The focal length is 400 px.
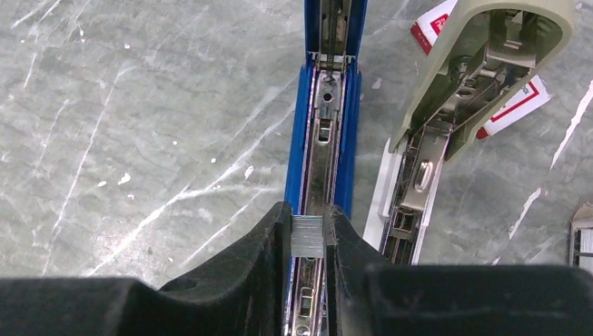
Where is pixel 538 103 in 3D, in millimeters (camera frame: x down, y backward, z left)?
(-31, -182, -118)

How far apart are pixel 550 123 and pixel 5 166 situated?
0.967ft

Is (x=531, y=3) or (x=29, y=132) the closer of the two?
(x=531, y=3)

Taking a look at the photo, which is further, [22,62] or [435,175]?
[22,62]

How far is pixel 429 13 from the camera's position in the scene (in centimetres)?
19.0

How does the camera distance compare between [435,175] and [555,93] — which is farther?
[555,93]

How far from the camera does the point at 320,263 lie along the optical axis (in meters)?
0.179

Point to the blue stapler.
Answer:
(326, 123)

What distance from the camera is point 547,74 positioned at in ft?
0.649

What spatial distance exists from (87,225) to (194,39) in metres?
0.116

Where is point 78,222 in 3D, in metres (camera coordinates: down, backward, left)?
(0.030, -0.220, 0.117)

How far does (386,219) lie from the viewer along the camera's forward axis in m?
0.182

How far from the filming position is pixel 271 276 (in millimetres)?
96

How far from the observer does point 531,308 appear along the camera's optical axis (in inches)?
1.22

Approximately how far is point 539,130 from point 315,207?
126 mm

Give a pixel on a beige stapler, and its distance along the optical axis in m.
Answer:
(476,50), 0.108 m

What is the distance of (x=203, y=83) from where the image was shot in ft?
0.707

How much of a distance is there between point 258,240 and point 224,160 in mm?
113

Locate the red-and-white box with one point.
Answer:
(516, 103)

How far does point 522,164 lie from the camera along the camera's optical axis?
19.8 centimetres
